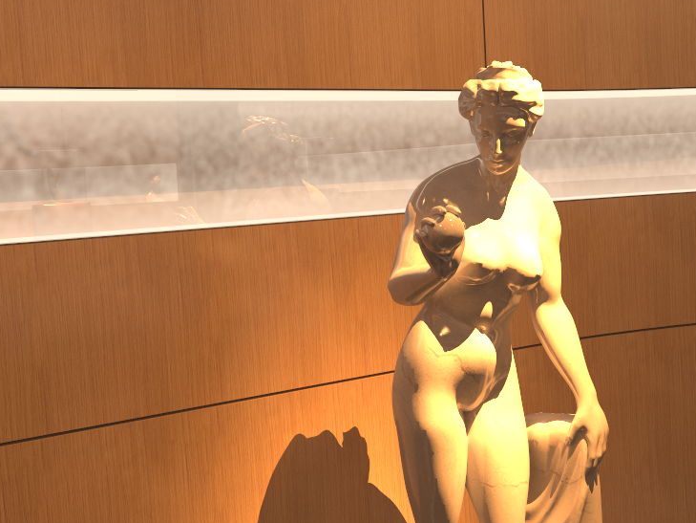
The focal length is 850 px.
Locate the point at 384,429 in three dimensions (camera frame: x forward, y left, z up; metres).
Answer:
(2.80, -0.12, -0.55)

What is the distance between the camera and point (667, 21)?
10.7ft

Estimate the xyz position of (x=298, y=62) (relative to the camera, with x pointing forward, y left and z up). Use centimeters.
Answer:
(256, 15, 61)

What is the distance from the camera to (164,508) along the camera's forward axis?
7.95ft

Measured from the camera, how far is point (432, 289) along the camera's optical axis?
2001 millimetres

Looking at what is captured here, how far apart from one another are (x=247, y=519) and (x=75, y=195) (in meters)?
1.09

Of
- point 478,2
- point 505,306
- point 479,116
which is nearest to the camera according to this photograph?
point 479,116

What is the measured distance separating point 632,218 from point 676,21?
0.78 m

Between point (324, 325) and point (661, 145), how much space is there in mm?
1563

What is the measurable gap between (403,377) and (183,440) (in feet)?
2.28

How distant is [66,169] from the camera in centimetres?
223

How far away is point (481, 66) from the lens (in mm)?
2931

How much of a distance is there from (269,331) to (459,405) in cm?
65

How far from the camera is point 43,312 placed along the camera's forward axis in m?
2.21

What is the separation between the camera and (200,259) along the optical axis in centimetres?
243

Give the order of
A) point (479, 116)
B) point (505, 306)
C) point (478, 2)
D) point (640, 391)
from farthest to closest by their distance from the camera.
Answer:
point (640, 391), point (478, 2), point (505, 306), point (479, 116)

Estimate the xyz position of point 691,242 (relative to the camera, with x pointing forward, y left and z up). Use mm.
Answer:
(3352, -1335, 76)

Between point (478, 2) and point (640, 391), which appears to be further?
point (640, 391)

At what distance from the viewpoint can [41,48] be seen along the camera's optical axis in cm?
217

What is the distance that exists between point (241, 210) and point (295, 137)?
0.29 m

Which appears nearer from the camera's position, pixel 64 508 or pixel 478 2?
pixel 64 508

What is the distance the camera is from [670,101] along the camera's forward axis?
3288 mm

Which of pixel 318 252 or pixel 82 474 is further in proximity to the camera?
pixel 318 252
